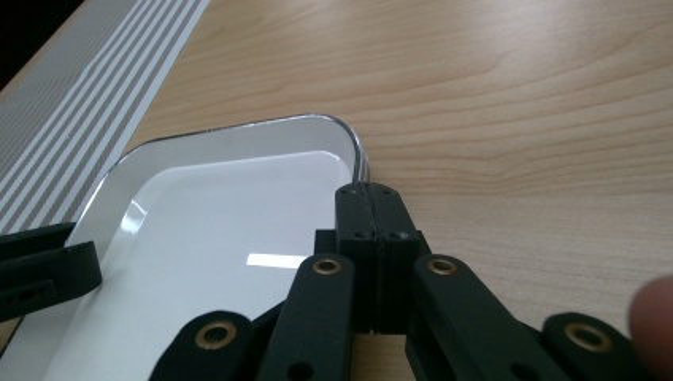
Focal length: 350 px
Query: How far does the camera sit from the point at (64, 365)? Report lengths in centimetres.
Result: Approximately 16.0 cm.
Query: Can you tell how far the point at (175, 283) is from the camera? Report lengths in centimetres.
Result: Roughly 16.4 cm from the viewpoint.
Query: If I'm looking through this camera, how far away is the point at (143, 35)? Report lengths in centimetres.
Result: I'd say 37.3 cm.
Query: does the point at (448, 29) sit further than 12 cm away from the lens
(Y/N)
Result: Y.
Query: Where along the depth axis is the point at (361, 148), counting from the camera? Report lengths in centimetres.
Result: 12.8 cm from the camera.
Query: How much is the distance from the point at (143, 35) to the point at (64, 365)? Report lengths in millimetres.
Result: Best guess: 339 mm.
